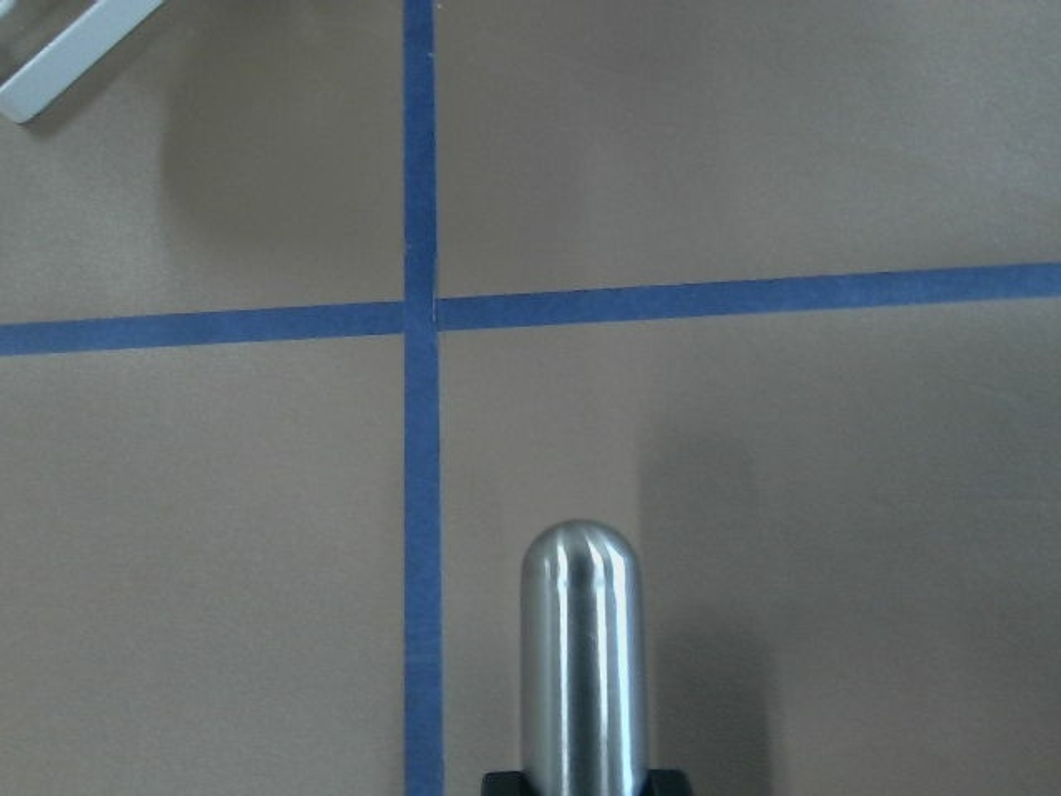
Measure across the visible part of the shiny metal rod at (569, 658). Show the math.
True size ≈ 2.3 cm
Edge pixels: (523, 658), (642, 658)
Apparent size = 642 - 523 = 119 px
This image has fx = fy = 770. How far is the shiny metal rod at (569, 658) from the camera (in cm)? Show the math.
Depth = focal length * true size / apparent size = 770 * 2.3 / 119 = 14.9 cm
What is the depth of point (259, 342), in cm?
22.1
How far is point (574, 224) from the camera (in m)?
0.221
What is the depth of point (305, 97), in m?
0.237
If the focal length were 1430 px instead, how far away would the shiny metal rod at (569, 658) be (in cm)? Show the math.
Depth = focal length * true size / apparent size = 1430 * 2.3 / 119 = 27.6 cm
